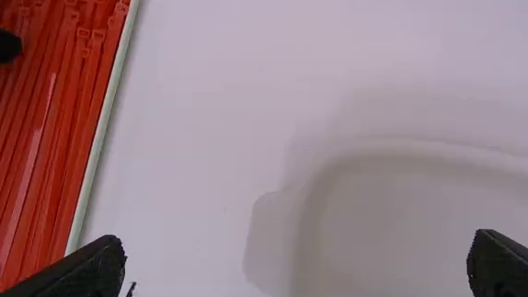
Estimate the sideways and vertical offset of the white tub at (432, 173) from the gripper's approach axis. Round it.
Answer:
The alignment correction needed for the white tub at (432, 173) in the end effector's frame is 9 centimeters to the right and 7 centimeters down.
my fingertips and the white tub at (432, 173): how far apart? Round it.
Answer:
The distance separating the white tub at (432, 173) from the fingertips is 18 centimeters.
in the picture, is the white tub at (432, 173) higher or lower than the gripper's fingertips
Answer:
In the picture, the white tub at (432, 173) appears higher than the gripper's fingertips.
